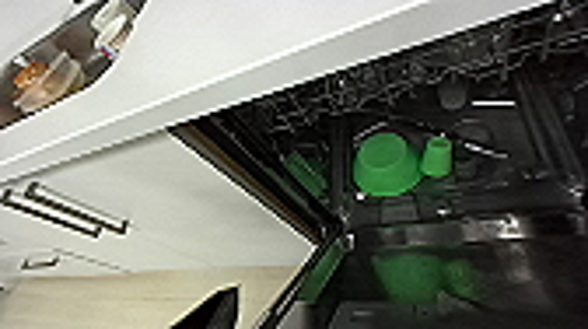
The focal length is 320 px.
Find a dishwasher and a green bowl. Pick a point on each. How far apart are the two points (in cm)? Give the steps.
Dishwasher: pixel (411, 155), depth ≈ 89.9 cm
Green bowl: pixel (386, 173), depth ≈ 87.8 cm
Offset in the image plane ≈ 9.0 cm
Depth offset = 89.9 - 87.8 = 2.1 cm
Distance = √(offset in the image plane² + depth offset²) = √(9.0² + 2.1²) = 9.2 cm
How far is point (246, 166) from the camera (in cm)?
60.3
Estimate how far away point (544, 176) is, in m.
0.697
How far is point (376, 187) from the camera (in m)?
0.913
